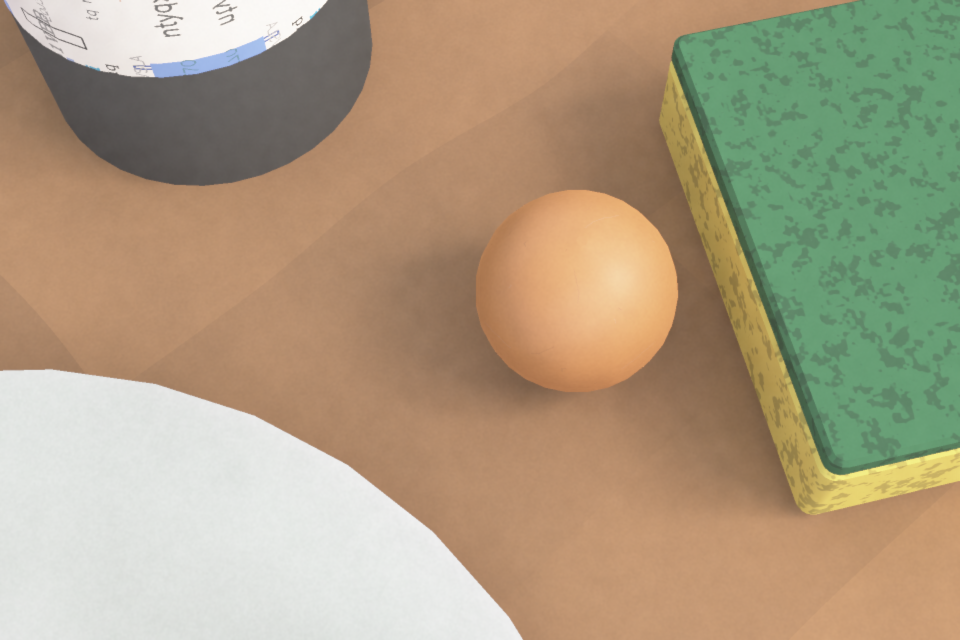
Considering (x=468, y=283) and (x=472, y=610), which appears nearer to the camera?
(x=472, y=610)

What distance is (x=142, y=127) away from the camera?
0.901 feet

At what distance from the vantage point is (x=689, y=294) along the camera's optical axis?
0.919ft

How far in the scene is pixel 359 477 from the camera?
24.6cm

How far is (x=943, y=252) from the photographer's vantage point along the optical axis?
250mm

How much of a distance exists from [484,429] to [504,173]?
62 millimetres

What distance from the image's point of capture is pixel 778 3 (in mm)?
315

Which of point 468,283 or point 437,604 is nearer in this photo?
point 437,604

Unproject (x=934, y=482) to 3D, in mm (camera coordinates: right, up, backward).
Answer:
(89, -32, -255)

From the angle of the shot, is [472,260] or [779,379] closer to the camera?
[779,379]

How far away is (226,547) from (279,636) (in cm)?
2.0

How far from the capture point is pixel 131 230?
11.36 inches

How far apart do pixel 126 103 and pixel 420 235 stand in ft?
0.222

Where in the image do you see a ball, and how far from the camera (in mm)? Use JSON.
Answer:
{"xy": [576, 291], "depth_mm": 238}

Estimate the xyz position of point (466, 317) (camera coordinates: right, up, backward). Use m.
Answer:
(-0.003, 0.001, -0.278)

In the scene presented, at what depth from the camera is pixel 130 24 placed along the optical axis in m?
0.243

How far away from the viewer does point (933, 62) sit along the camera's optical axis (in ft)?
0.886

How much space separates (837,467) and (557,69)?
4.80 inches
